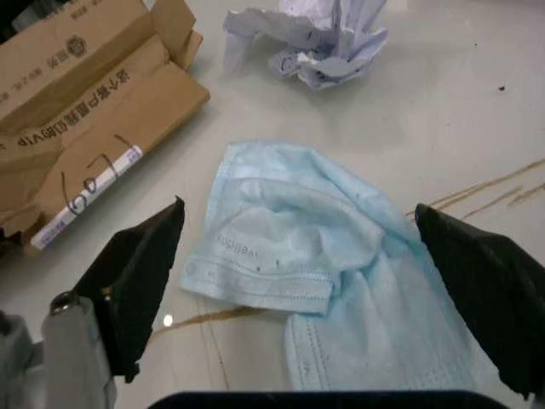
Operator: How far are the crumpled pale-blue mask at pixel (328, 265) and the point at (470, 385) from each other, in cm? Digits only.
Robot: 6.6
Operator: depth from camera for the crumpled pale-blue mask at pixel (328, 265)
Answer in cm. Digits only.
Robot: 13.5
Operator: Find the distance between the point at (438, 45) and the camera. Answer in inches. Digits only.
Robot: 8.4
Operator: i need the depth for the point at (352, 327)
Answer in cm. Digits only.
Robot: 12.3
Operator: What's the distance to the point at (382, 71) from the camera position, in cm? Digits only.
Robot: 21.3
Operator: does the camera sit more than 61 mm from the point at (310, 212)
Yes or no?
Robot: Yes.
